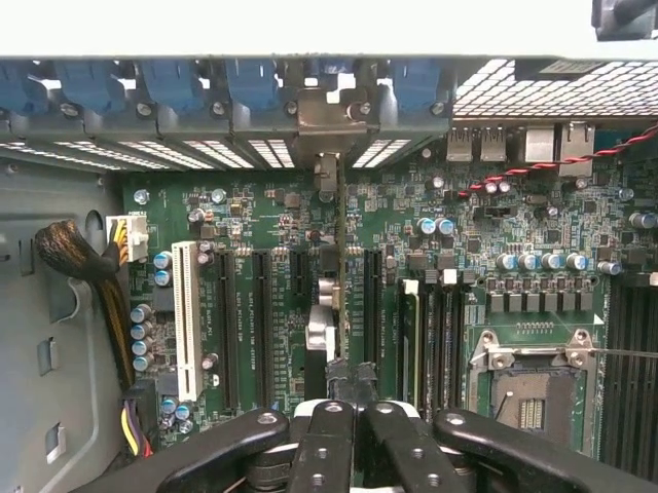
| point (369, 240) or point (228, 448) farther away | Point (369, 240). |
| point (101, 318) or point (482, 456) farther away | Point (101, 318). |
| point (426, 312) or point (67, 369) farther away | Point (426, 312). |
